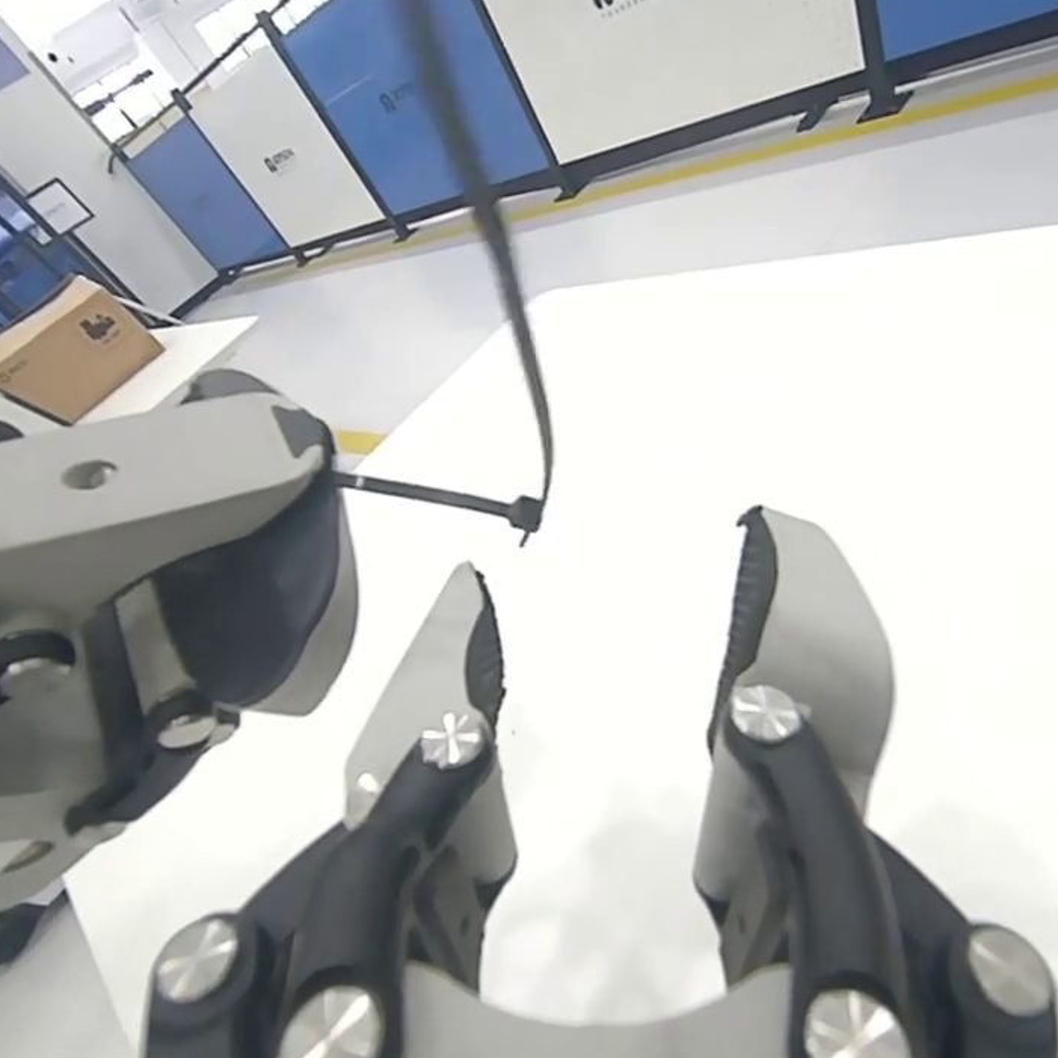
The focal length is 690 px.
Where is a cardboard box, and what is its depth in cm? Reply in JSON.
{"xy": [68, 353], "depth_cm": 133.8}
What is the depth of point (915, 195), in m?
1.652
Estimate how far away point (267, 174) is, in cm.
371.0
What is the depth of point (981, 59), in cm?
189.6
